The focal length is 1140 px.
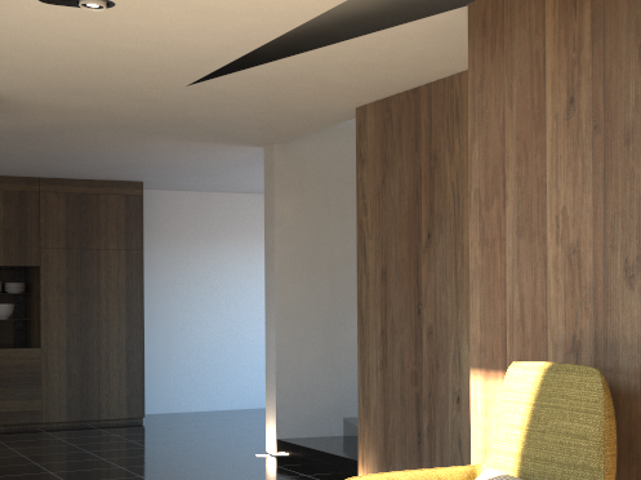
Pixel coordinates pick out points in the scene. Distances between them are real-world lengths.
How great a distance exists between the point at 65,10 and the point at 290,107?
2846 mm

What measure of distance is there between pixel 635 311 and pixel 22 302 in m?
9.97

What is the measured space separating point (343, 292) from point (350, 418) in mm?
1108

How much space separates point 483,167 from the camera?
16.9 feet

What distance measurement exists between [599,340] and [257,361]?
10.2 m

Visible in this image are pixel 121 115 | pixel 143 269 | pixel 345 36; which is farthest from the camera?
pixel 143 269

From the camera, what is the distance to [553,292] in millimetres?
4640

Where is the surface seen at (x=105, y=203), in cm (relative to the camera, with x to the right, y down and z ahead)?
(-237, -40, 1270)

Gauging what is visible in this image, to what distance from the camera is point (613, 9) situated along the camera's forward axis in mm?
4352

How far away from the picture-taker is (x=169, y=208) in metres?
13.9

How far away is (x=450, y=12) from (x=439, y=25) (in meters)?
0.26

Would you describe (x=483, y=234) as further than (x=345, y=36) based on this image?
No

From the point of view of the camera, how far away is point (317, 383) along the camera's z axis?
9.94 metres

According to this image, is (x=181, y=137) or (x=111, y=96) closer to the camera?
(x=111, y=96)

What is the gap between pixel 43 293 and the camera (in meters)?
12.4

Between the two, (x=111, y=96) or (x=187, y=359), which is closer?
(x=111, y=96)

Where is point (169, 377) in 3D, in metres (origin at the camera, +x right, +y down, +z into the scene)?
(-1.83, 1.67, 13.83)

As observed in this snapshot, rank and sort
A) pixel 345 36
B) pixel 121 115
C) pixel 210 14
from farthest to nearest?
1. pixel 121 115
2. pixel 345 36
3. pixel 210 14

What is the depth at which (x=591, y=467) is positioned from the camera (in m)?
3.95

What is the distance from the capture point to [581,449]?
4.00 meters

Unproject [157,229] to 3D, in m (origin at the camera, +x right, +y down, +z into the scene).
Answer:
(-1.96, -0.13, 13.86)

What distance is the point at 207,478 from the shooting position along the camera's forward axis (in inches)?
340

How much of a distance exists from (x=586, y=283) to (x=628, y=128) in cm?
63
